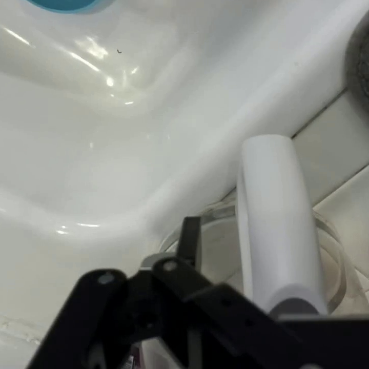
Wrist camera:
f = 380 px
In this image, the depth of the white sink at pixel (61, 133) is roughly 36.4 cm.
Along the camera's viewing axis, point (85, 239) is 29.7 cm out.
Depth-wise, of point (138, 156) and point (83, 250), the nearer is point (83, 250).
